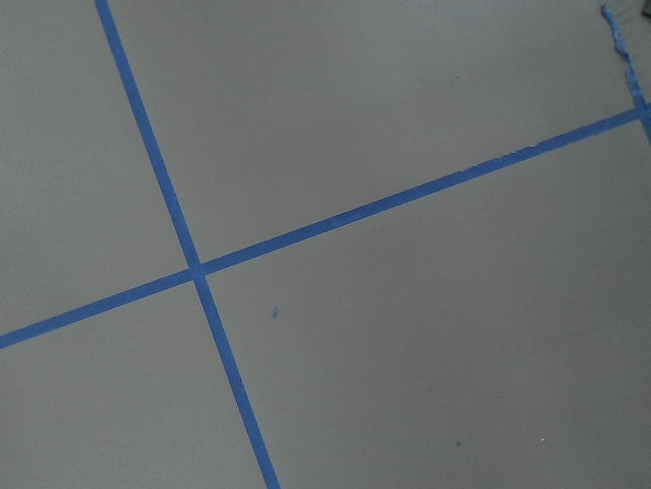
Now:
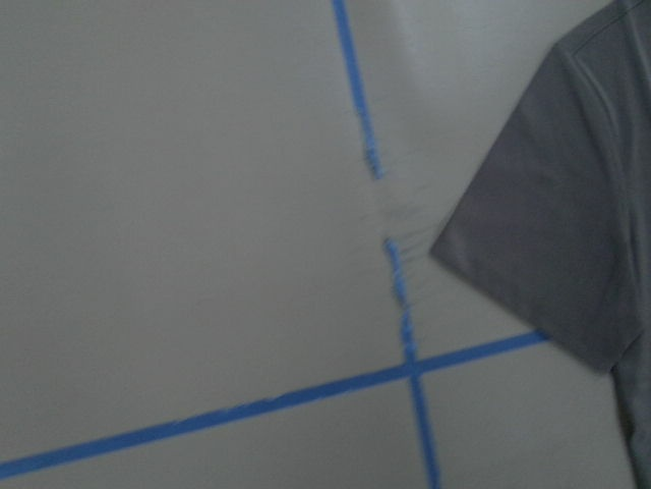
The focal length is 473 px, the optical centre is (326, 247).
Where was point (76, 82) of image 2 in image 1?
out of view
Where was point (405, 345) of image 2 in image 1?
[634, 92]
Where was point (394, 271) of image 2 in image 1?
[613, 32]
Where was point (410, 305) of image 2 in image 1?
[632, 58]
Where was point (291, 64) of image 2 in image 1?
out of view
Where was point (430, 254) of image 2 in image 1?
[642, 15]
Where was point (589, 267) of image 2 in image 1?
out of view
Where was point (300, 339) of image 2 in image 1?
[544, 100]
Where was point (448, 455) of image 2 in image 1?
out of view
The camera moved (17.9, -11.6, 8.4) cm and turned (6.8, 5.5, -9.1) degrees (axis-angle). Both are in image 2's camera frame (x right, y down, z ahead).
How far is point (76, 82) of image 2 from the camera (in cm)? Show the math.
Match in image 1: out of view, so can't triangulate
Depth ≈ 35.3 cm
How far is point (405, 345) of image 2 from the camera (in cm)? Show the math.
Match in image 1: (634, 92)
Lens distortion: small
Corrected for the turn = (634, 92) rotated by (-6.8, -5.5, 9.1) degrees = (581, 201)
Parallax in x = 581 - 405 = 176 px
Pixels from centre = 581 - 326 = 255 px
Depth = (focal length · move right - pixels from centre · move ahead) / parallax = (473 · 17.9 - 255 · 8.4) / 176 = (8466.7 - 2142) / 176 = 6324.7 / 176 = 35.9 cm
